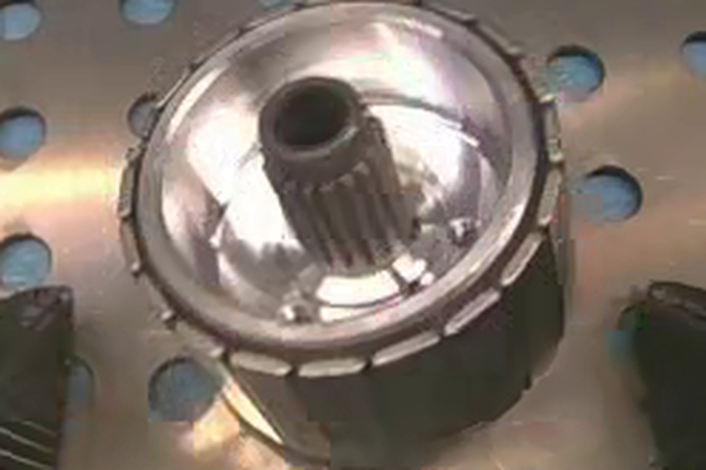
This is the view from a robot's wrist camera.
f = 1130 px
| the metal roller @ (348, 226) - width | 36 millimeters |
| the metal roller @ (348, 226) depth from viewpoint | 90 millimeters |
